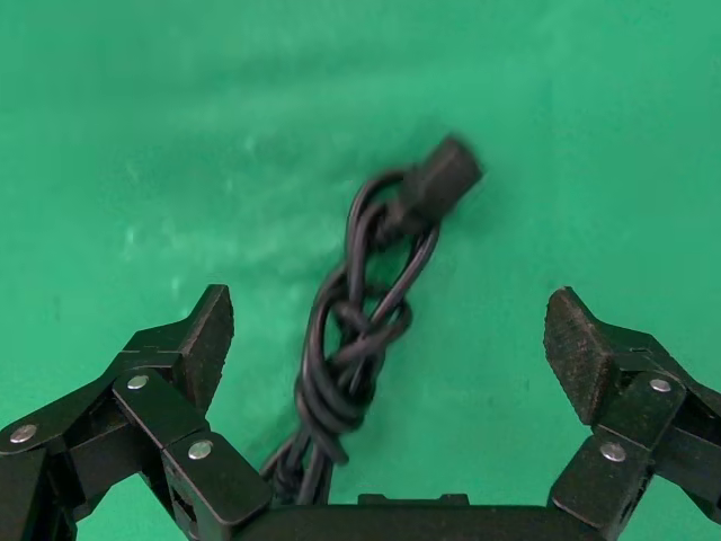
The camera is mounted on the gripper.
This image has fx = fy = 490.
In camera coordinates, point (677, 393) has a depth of 4.0 in.
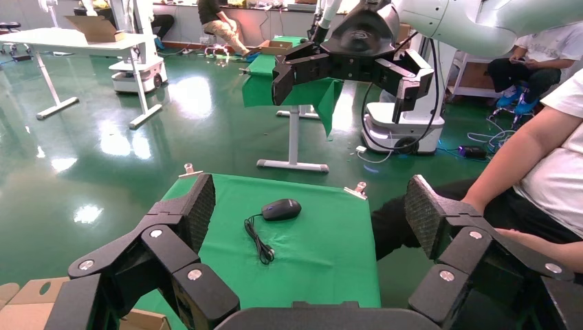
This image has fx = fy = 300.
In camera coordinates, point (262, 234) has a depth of 28.7 in.
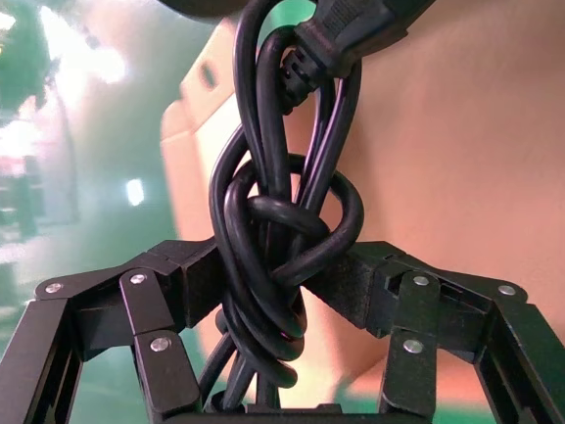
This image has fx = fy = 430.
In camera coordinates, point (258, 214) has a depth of 5.3 in.
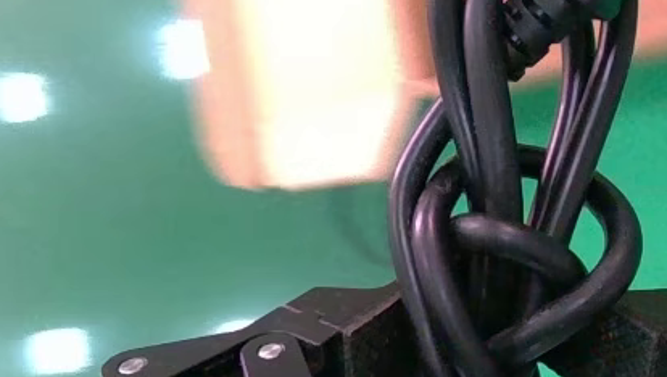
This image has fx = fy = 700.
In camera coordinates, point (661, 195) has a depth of 13.8 in.
